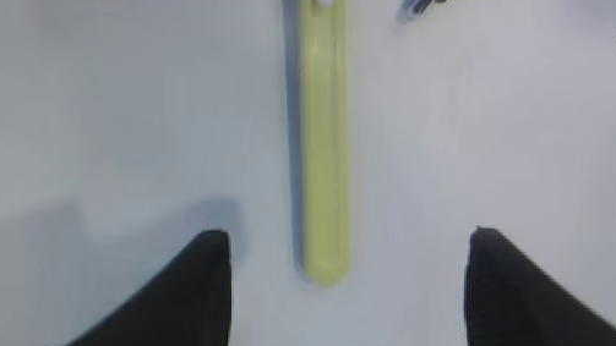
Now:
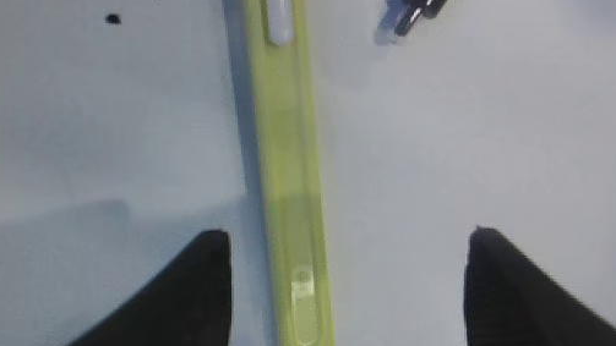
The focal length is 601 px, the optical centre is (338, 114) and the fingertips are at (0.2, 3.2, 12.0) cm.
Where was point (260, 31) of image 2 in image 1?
out of view
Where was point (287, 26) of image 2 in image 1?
out of view
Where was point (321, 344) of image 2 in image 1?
[339, 261]
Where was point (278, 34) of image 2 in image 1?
out of view
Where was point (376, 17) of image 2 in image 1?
[399, 0]
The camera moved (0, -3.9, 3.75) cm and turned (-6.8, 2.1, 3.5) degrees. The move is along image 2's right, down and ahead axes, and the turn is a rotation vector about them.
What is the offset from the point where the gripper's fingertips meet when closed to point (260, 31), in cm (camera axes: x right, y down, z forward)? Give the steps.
In image 1: out of view, so can't triangulate
Depth by eye ≈ 14.8 cm
Right of the camera = (x − centre x) × depth / focal length = (260 − 338) × 14.8 / 601 = -1.9 cm
Down from the camera = (y − centre y) × depth / focal length = (31 − 114) × 14.8 / 601 = -2.0 cm
Offset = (right, down, depth) − fingertips = (-1.9, -2.0, 14.8) − (0.2, 3.2, 12.0) = (-2.1, -5.2, 2.8) cm
Would the fingertips close on that exact spot? no
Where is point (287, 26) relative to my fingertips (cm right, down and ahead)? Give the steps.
In image 1: out of view, so can't triangulate
Depth by eye ≈ 14.9 cm
Right of the camera = (x − centre x) × depth / focal length = (287 − 338) × 14.9 / 601 = -1.3 cm
Down from the camera = (y − centre y) × depth / focal length = (26 − 114) × 14.9 / 601 = -2.2 cm
Offset = (right, down, depth) − fingertips = (-1.3, -2.2, 14.9) − (0.2, 3.2, 12.0) = (-1.5, -5.4, 2.9) cm
Would the fingertips close on that exact spot? no
